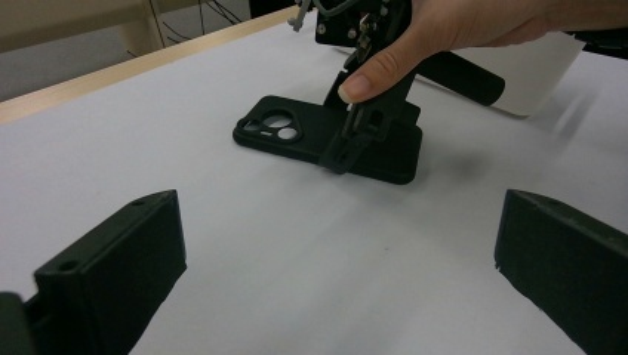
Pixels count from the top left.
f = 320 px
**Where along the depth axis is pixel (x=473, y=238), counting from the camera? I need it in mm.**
About 226 millimeters from the camera.

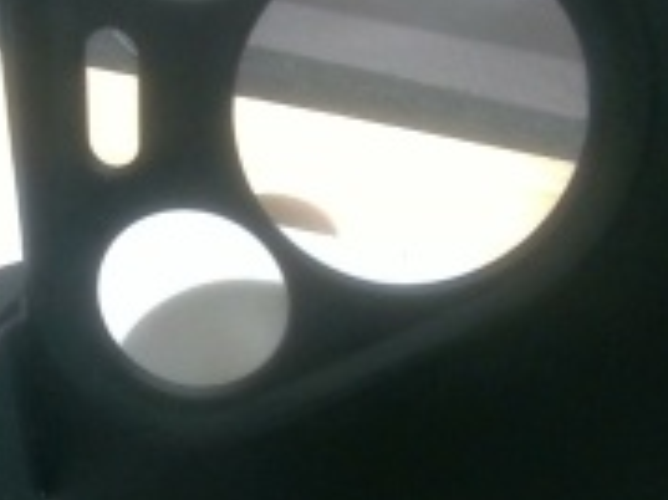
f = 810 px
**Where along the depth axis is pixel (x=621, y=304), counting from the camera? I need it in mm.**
About 71 millimeters from the camera.

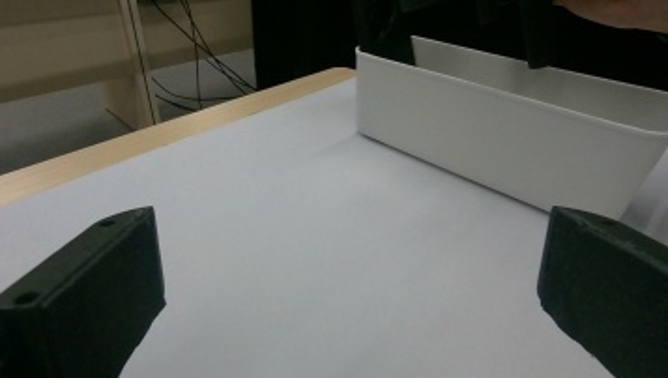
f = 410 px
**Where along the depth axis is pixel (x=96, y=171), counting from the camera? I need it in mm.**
About 414 millimeters from the camera.

